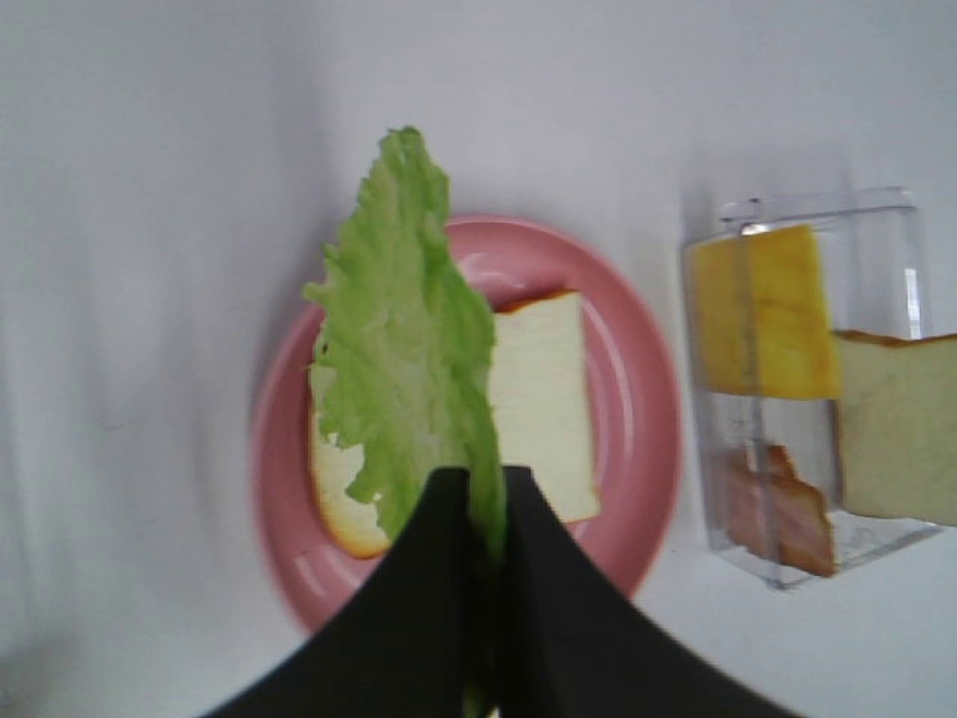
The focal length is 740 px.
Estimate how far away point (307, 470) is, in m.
0.305
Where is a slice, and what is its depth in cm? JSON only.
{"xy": [899, 403], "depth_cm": 41.1}
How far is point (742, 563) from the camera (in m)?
0.396
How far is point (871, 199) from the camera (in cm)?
41.6
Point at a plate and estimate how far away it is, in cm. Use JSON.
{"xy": [510, 258], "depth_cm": 34.4}
